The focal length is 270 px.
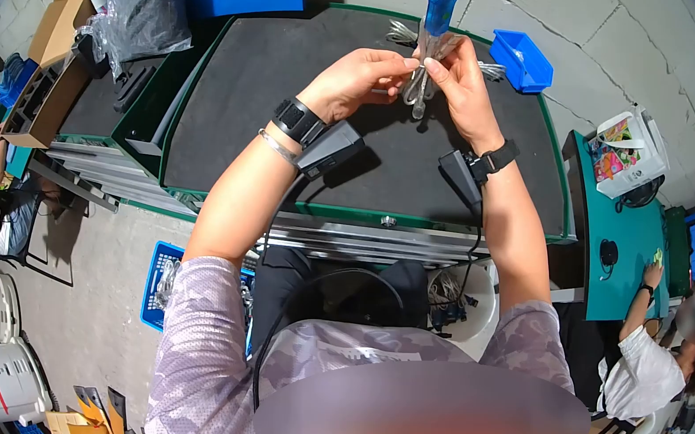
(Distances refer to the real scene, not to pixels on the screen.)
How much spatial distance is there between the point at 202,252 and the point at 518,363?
37.6cm

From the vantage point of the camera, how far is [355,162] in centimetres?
35.4

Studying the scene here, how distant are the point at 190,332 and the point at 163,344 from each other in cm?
3.5

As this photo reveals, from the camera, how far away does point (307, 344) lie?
282 mm

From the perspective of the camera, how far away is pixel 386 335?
32.4 cm

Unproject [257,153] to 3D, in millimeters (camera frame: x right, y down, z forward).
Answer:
(-96, -69, 277)

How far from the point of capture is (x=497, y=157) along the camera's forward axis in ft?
0.926

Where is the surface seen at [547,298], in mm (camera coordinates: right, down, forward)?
(276, 111, 289)

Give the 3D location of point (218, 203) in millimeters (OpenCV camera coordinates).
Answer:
(-142, -15, 275)

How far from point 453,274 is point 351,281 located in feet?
1.376

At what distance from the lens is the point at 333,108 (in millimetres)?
276

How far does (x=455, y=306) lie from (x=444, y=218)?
0.778 m

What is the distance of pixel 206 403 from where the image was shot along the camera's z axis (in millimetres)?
150

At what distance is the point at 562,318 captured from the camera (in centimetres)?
83.9

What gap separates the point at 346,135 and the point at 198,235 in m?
0.196

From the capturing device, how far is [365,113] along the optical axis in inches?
24.05

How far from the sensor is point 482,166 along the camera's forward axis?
295mm
